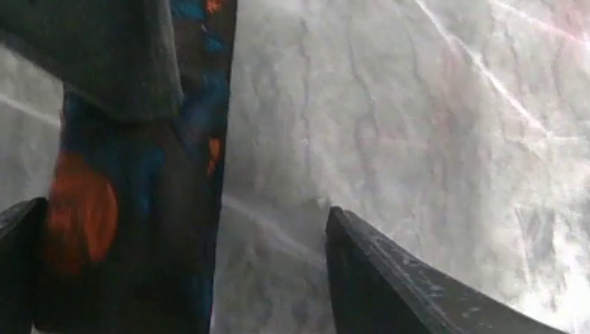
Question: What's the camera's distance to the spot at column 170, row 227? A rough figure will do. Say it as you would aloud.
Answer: Fourteen centimetres.

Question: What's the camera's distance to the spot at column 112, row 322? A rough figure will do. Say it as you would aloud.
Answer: Thirteen centimetres.

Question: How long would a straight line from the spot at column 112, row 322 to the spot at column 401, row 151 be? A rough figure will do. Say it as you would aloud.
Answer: Eight centimetres.

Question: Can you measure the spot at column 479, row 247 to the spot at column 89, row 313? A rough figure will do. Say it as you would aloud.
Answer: Nine centimetres.

